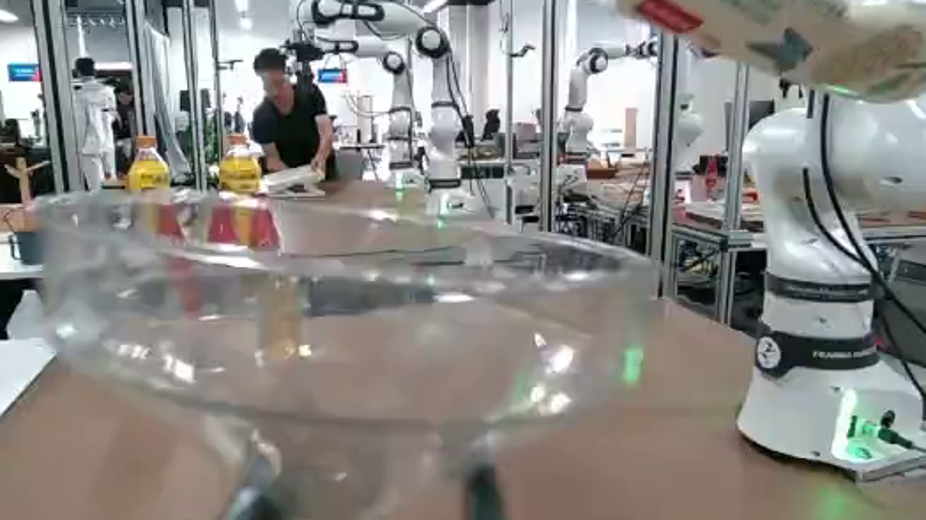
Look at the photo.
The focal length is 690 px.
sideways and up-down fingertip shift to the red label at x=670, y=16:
0.11 m to the right, 0.14 m up
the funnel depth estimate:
0.12 m
